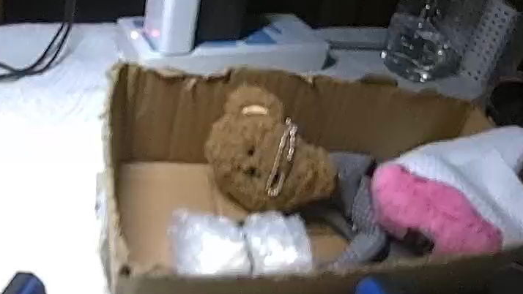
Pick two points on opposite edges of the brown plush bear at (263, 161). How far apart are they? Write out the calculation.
Real span: about 6.8 cm
Endpoints: (220, 115), (304, 205)
Apparent span = sqrt((304 - 220)^2 + (205 - 115)^2) = 123 px
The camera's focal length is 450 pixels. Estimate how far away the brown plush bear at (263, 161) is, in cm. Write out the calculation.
Depth = focal length * real span / apparent span = 450 * 6.8 / 123 = 24.9 cm
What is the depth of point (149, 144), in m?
0.26
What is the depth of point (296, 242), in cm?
18.8
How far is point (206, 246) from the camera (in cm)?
19.1
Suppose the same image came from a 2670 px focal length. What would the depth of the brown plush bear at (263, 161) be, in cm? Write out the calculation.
Depth = focal length * real span / apparent span = 2670 * 6.8 / 123 = 147.6 cm
